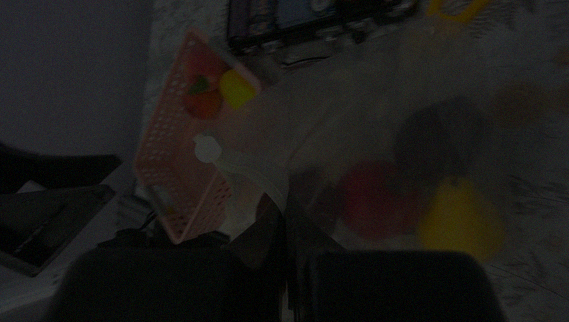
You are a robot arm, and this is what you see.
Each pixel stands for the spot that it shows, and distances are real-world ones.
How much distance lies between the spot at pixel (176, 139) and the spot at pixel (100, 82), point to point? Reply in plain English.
The estimated distance from the spot at pixel (100, 82) to the spot at pixel (176, 139) is 0.311 metres.
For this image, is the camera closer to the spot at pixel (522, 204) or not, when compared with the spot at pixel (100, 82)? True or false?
True.
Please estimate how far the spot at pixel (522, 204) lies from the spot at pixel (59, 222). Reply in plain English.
The actual distance between the spot at pixel (522, 204) and the spot at pixel (59, 222) is close to 0.410 metres.
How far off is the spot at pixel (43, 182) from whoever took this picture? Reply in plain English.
The spot at pixel (43, 182) is at a depth of 0.304 metres.
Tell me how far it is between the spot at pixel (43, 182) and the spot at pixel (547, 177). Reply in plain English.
The distance separating the spot at pixel (43, 182) and the spot at pixel (547, 177) is roughly 0.496 metres.
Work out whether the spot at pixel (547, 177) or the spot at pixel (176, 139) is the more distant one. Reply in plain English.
Between the spot at pixel (547, 177) and the spot at pixel (176, 139), the object deeper in the scene is the spot at pixel (176, 139).
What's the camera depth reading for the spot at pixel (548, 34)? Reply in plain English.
Looking through the camera, the spot at pixel (548, 34) is about 0.261 metres away.
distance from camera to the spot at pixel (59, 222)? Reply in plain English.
Seen from the camera, the spot at pixel (59, 222) lies at a depth of 0.238 metres.
